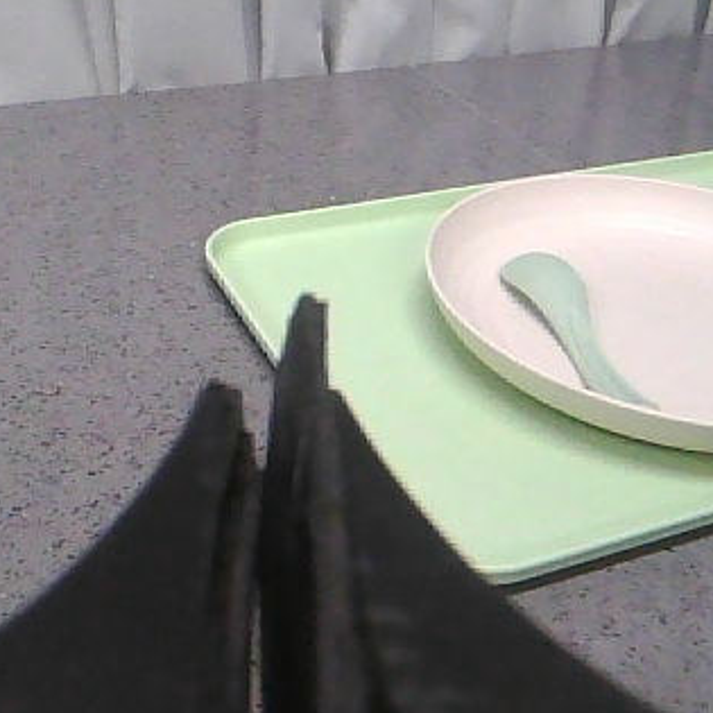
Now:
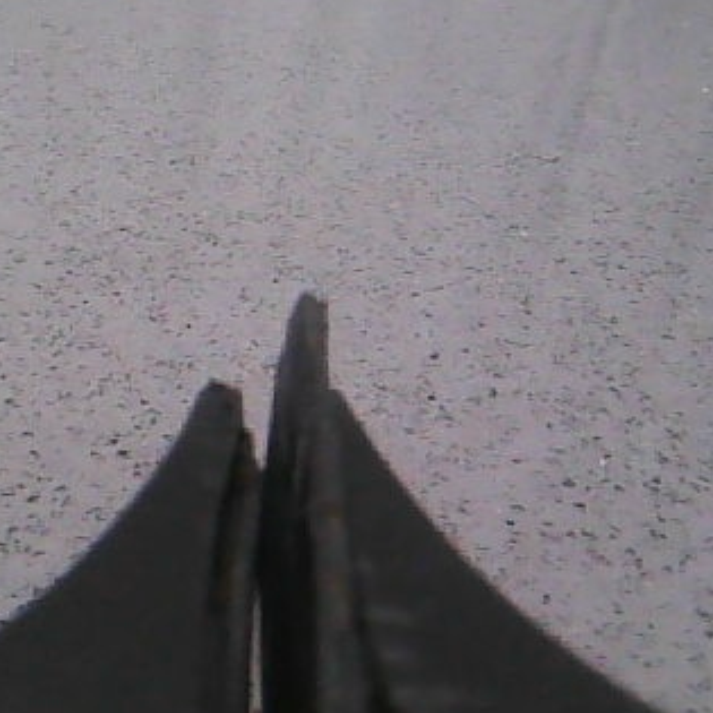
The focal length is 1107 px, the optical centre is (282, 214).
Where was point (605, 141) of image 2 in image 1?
[101, 348]
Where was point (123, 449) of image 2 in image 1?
out of view
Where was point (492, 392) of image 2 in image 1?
out of view
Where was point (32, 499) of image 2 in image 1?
out of view
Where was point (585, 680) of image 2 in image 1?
on the gripper
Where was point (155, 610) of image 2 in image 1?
on the gripper
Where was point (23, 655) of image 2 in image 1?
on the gripper
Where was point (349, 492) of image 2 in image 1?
on the gripper
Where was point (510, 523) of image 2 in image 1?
out of view
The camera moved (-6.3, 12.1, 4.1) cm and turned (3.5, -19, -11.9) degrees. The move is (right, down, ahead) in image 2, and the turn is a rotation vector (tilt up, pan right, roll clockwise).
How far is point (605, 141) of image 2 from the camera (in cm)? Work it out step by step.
Match in image 1: (101, 348)
Lens distortion: small
With the camera's turn undone = (101, 348) rotated by (-3.5, 19, 11.9) degrees = (438, 415)
Parallax in y = 415 - 141 = 274 px
Pixels from centre = 415 - 214 = 201 px
Depth = (focal length * move down - pixels from centre * move ahead) / parallax = (1107 * 12.1 - 201 * 4.1) / 274 = (13394.7 - 824.1) / 274 = 12570.6 / 274 = 45.9 cm
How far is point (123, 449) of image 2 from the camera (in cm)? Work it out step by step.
Match in image 1: out of view, so can't triangulate
Depth: about 24.9 cm
